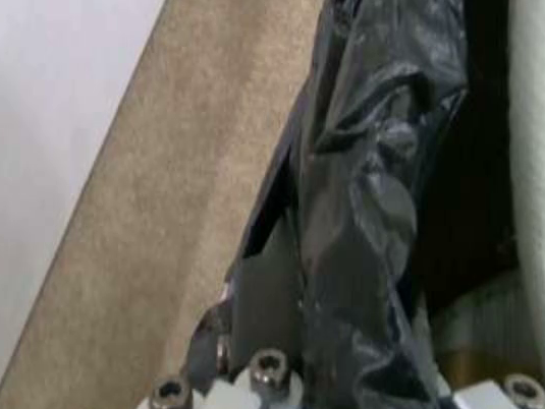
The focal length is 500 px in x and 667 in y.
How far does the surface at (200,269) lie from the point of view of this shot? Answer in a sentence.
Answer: The distance between the lens and the surface at (200,269) is 21.2 inches.
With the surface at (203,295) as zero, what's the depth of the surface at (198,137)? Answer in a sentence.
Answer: The depth of the surface at (198,137) exceeds that of the surface at (203,295) by 3.4 inches.
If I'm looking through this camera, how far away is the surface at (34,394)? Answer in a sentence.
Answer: Seen from the camera, the surface at (34,394) lies at a depth of 18.1 inches.
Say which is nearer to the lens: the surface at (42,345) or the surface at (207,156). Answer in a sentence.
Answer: Of the surface at (42,345) and the surface at (207,156), the camera is closer to the surface at (42,345).
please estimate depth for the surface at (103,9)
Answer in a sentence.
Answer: Seen from the camera, the surface at (103,9) lies at a depth of 19.5 inches.
